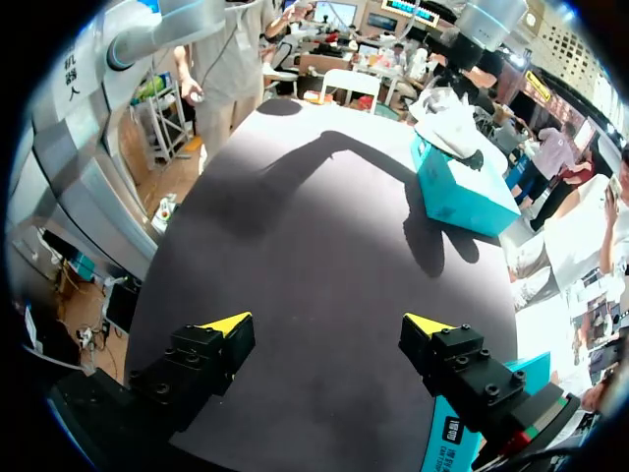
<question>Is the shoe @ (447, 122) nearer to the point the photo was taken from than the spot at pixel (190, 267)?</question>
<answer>yes</answer>
